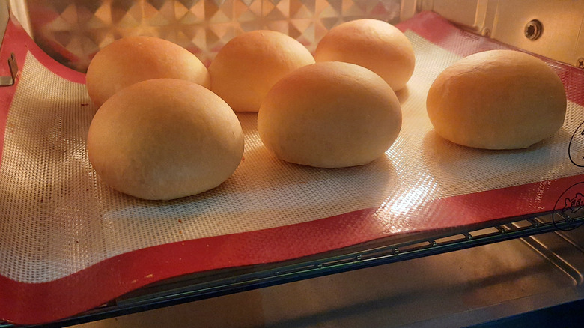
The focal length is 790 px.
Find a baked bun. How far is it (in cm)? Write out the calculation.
Pixel: (165, 140)
Endpoints: (87, 141), (242, 138)
Apparent span = √((242 − 87)² + (141 − 138)²) = 155 px
True span ≈ 8.3 cm
Distance = focal length × true span ÷ apparent span = 790 × 8.3 ÷ 155 = 42.3 cm
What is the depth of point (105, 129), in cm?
42.7
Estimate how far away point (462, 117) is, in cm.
47.8
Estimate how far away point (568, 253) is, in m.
0.426
